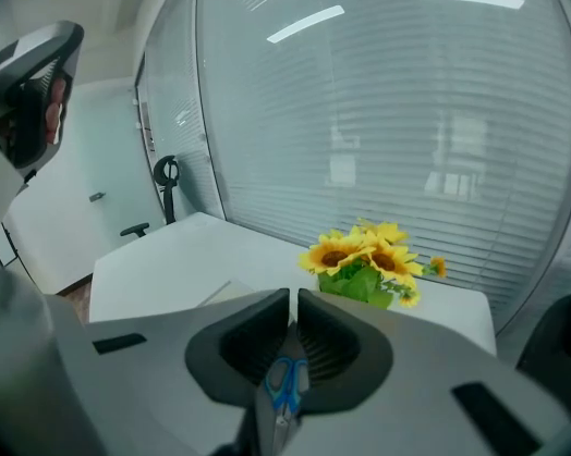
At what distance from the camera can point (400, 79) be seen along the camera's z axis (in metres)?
0.183

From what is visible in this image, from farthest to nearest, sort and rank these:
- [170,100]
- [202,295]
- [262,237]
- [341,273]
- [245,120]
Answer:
[170,100] > [262,237] > [245,120] > [202,295] > [341,273]

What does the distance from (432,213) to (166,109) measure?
131.2cm

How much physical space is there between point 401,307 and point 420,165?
0.874ft

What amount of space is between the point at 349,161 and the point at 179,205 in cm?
127.9

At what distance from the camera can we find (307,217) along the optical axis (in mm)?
459

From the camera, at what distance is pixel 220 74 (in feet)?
1.314

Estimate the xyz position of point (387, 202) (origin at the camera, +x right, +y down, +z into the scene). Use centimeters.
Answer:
(21.5, -5.0, 31.1)

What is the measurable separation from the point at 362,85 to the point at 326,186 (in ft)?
0.765

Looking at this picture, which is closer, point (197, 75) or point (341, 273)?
point (341, 273)

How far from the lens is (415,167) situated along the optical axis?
0.801ft

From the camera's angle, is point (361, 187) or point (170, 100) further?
point (170, 100)

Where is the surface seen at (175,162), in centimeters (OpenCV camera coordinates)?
(-65.6, -37.5, 83.7)

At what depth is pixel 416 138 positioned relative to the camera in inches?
8.63

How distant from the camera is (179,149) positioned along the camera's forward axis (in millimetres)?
785

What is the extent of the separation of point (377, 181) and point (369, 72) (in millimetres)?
216

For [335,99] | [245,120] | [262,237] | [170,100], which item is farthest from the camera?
[170,100]

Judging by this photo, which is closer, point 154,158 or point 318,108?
point 318,108

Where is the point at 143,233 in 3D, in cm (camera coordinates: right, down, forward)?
(-107.7, 6.3, 104.3)

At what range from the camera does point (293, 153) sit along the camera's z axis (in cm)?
39.4

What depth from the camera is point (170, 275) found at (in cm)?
42.3

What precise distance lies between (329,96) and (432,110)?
200 millimetres

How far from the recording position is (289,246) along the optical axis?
48.8 cm
